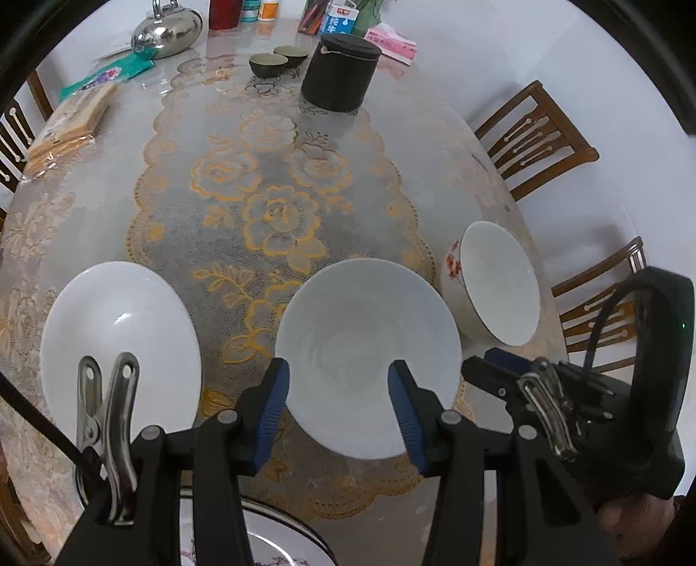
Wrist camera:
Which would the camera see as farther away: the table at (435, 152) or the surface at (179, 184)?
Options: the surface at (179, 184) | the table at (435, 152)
the table at (435, 152)
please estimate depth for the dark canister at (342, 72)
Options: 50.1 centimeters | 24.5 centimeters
24.5 centimeters
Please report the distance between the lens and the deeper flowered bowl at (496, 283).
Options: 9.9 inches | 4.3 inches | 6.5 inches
9.9 inches
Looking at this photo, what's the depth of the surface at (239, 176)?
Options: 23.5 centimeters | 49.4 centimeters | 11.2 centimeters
23.5 centimeters
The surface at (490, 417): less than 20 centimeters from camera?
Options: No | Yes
No
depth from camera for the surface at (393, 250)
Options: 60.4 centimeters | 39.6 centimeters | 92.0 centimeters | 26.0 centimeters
26.0 centimeters
